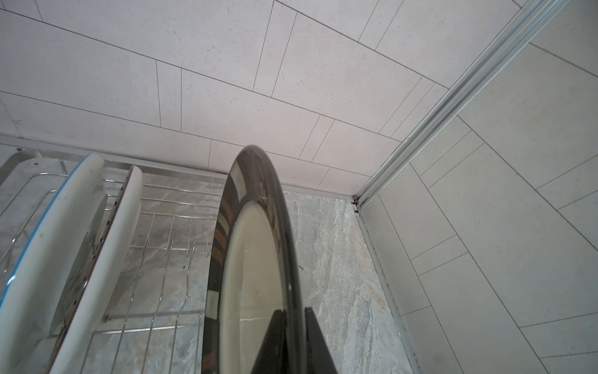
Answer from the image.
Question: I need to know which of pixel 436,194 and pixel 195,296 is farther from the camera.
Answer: pixel 436,194

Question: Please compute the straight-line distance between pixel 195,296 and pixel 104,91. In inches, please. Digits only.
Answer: 14.5

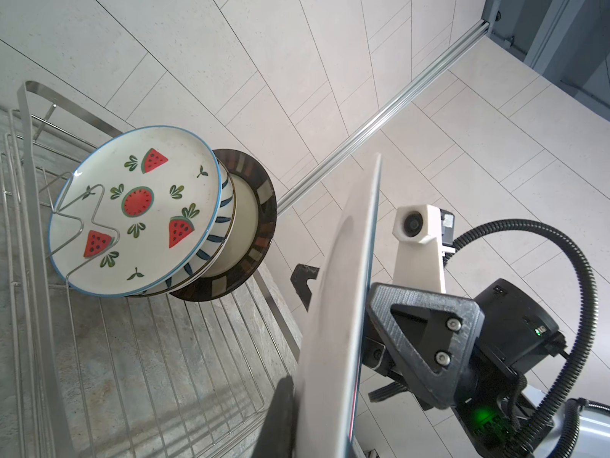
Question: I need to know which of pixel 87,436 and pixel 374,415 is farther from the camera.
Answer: pixel 374,415

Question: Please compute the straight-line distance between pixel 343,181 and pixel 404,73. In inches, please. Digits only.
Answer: 13.6

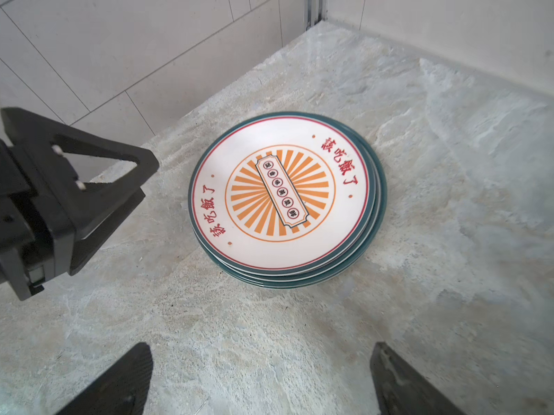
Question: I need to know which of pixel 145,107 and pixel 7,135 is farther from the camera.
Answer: pixel 145,107

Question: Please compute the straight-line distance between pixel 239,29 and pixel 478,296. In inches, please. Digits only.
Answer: 19.0

